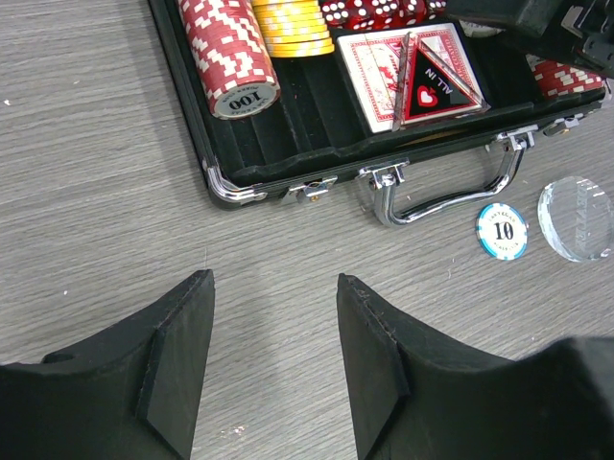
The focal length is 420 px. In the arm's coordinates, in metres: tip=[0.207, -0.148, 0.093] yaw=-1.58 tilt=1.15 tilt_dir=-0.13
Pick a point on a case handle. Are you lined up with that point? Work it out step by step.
Case handle: pixel (513, 141)
Going straight down, the gripper lands at: (235, 303)
Offset right in the picture ≈ 0.170 m
Offset up in the picture ≈ 0.103 m
Picture right, in the arm's axes = (cos(yaw), sin(yaw)) = (cos(-1.58), sin(-1.58)) = (-0.009, -1.000)
Picture up, in the arm's axes = (-sin(yaw), cos(yaw)) = (1.000, -0.009)
Move = offset right * picture right + offset up * picture up = 0.170 * (-0.009, -1.000) + 0.103 * (1.000, -0.009) = (0.101, -0.171) m
Goal = tip + move = (0.207, -0.148) + (0.101, -0.171) = (0.308, -0.319) m
Distance to move = sqrt(0.101^2 + (-0.171)^2) = 0.199 m
Lined up (within 0.02 m)? 0.199 >= 0.02, so no
